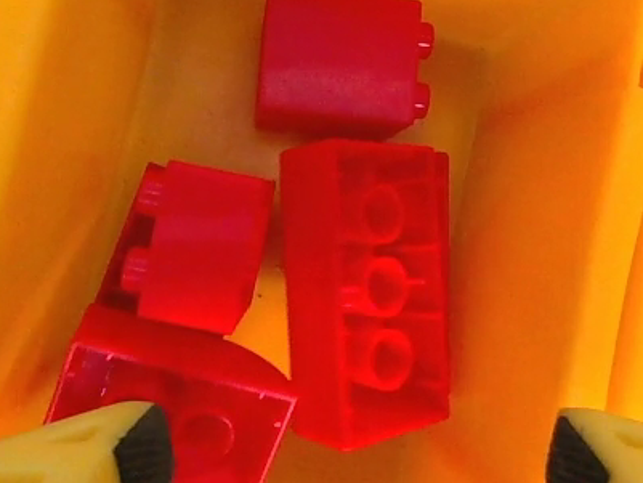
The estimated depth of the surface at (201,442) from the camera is 0.131 m.
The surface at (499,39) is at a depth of 0.173 m.
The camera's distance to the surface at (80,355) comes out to 0.126 m.
